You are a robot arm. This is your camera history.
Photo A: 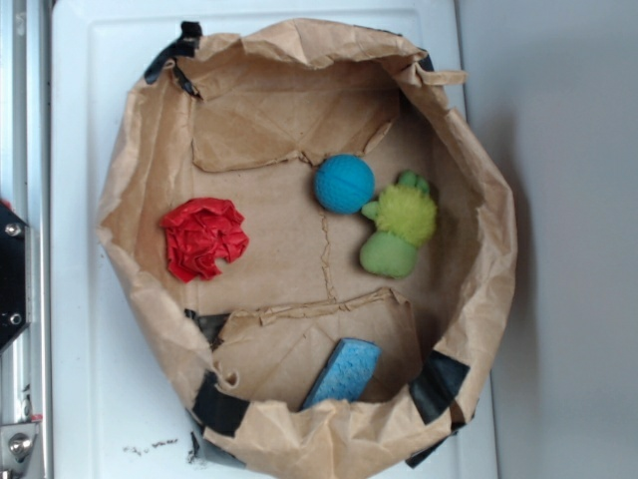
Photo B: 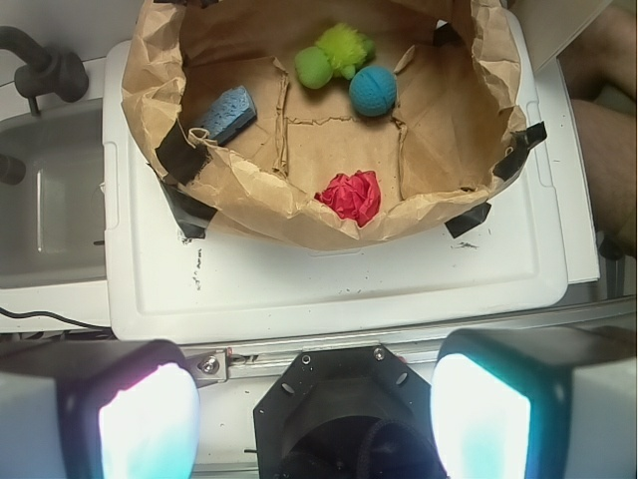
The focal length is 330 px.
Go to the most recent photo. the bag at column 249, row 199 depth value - 175 millimeters
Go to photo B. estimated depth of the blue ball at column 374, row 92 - 266 millimeters
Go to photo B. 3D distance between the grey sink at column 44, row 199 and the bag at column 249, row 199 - 297 millimeters
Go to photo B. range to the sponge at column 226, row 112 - 283 millimeters
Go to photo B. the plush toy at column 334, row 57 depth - 273 millimeters
